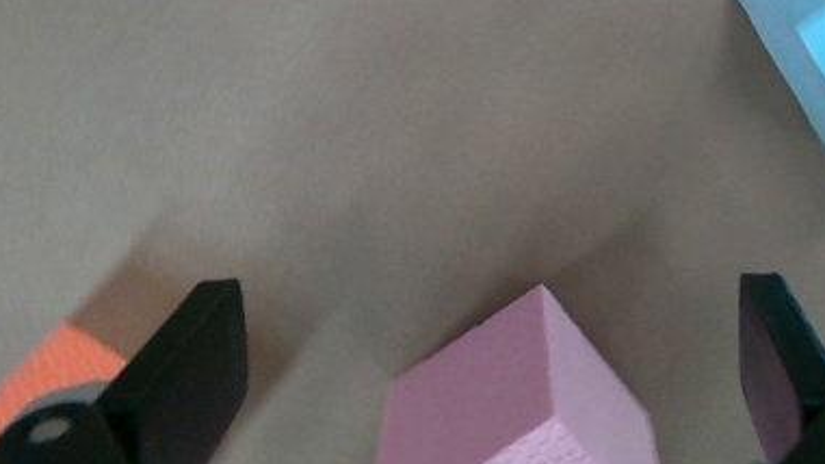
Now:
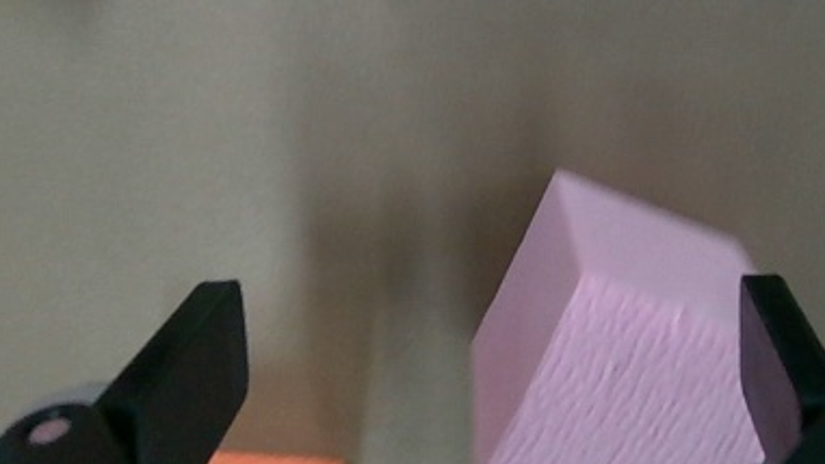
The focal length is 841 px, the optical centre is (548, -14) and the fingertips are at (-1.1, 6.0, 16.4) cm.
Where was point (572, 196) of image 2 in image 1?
[552, 321]
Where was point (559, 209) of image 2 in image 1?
[541, 329]
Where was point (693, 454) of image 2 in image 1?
out of view
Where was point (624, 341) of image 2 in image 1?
out of view
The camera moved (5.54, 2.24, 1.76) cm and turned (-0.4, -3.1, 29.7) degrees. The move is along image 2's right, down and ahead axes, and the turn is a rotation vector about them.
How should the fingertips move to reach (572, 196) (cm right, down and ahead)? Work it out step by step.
In image 1: (552, 321)
Lens distortion: small
With the camera's turn undone = (552, 321) rotated by (0.4, 3.1, -29.7) degrees = (760, 259)
Parallax in x = 760 − 572 = 188 px
Pixels from centre = 760 − 548 = 212 px
Depth = (focal length × move right − pixels from centre × move ahead) / parallax = (841 × 5.54 − 212 × 1.76) / 188 = (4659.14 − 373.12) / 188 = 4286.02 / 188 = 22.8 cm
Right of the camera = (x − centre x) × depth / focal length = (572 − 548) × 22.8 / 841 = 0.7 cm
Down from the camera = (y − centre y) × depth / focal length = (196 − (-14)) × 22.8 / 841 = 5.7 cm
From the fingertips = (right, down, depth) − fingertips = (0.7, 5.7, 22.8) − (-1.1, 6.0, 16.4) = (1.8, -0.3, 6.4) cm
Between the fingers? no
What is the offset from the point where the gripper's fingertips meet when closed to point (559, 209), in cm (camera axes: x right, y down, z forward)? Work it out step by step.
In image 1: (541, 329)
Lens distortion: small
With the camera's turn undone = (541, 329) rotated by (0.4, 3.1, -29.7) degrees = (755, 271)
Parallax in x = 755 − 559 = 196 px
Pixels from centre = 755 − 548 = 207 px
Depth = (focal length × move right − pixels from centre × move ahead) / parallax = (841 × 5.54 − 207 × 1.76) / 196 = (4659.14 − 364.32) / 196 = 4294.82 / 196 = 21.9 cm
Right of the camera = (x − centre x) × depth / focal length = (559 − 548) × 21.9 / 841 = 0.3 cm
Down from the camera = (y − centre y) × depth / focal length = (209 − (-14)) × 21.9 / 841 = 5.8 cm
From the fingertips = (right, down, depth) − fingertips = (0.3, 5.8, 21.9) − (-1.1, 6.0, 16.4) = (1.4, -0.2, 5.5) cm
Between the fingers? no
